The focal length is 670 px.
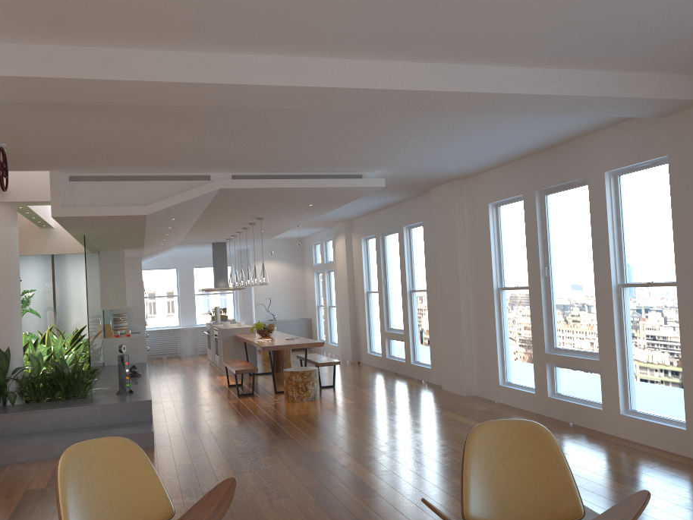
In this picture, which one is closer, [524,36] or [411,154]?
[524,36]

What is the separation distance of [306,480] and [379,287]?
673 centimetres

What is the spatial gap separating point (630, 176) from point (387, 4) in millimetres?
3437

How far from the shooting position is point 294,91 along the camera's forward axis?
13.2 feet

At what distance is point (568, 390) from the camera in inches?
265

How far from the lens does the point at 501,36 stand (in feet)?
12.4

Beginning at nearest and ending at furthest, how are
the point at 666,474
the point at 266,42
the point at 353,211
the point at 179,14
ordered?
the point at 179,14 < the point at 266,42 < the point at 666,474 < the point at 353,211

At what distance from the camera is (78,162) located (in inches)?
241

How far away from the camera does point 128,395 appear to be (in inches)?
295

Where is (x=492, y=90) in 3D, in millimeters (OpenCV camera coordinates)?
(929, -1074, 4299)

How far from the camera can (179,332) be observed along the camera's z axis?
16223mm

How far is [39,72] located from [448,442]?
4.44 metres

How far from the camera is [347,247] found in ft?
42.6

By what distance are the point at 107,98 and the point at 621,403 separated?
15.8 feet

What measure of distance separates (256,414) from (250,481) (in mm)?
2794

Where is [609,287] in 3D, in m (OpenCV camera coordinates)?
(2.32, 0.24, 5.97)

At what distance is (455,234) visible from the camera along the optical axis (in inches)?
335

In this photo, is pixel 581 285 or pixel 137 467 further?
pixel 581 285

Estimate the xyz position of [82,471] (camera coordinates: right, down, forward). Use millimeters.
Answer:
(-1298, 1037, 3277)

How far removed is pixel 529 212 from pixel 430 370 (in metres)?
3.39

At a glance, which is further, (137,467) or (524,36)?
(524,36)

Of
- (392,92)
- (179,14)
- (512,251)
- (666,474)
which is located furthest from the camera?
(512,251)

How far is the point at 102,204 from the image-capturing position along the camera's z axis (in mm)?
6664
